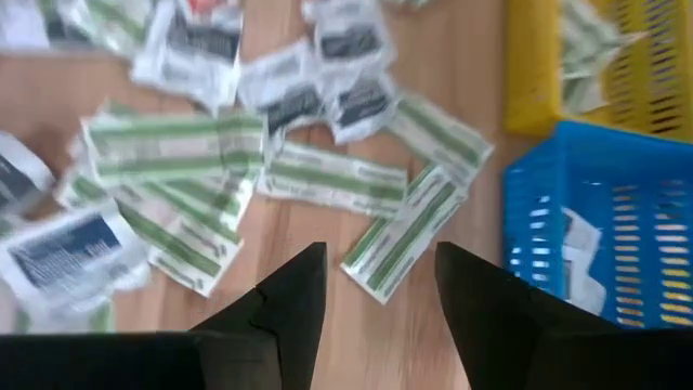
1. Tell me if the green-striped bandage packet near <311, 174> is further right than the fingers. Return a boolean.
false
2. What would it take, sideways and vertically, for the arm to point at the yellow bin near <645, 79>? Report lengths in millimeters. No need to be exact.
Shift 195 mm to the right and 46 mm up.
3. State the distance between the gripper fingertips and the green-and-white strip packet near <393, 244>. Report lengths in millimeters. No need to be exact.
About 100 mm.
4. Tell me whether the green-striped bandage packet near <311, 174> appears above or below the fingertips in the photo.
In the photo, the green-striped bandage packet near <311, 174> is above the fingertips.
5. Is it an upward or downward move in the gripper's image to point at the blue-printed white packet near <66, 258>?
Down, in the camera frame.
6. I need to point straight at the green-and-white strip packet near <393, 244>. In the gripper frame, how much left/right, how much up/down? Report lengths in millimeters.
In the end effector's frame, pointing the fingers straight at the green-and-white strip packet near <393, 244> calls for a shift of 13 mm to the right and 45 mm down.
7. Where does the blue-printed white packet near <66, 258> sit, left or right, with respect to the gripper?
That's left.
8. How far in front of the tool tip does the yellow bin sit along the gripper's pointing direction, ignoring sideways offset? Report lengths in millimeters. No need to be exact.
Estimated 161 mm.
